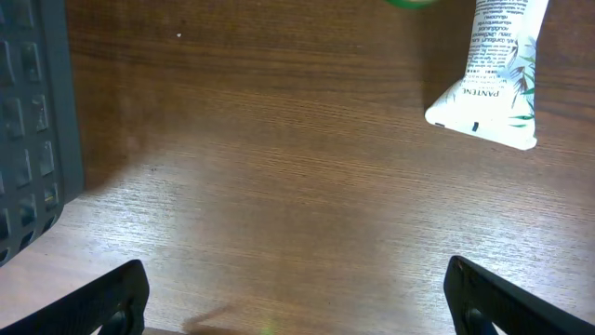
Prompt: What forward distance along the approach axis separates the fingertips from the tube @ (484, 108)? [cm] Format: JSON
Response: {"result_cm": 13.1}

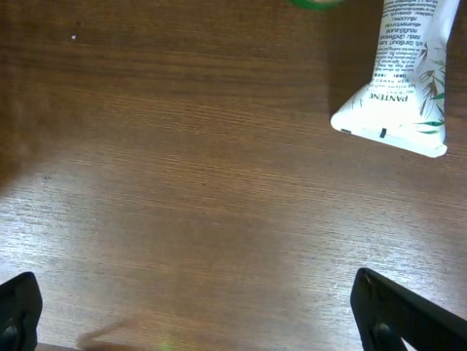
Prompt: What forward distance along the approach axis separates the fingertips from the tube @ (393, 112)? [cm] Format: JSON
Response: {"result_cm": 13.1}

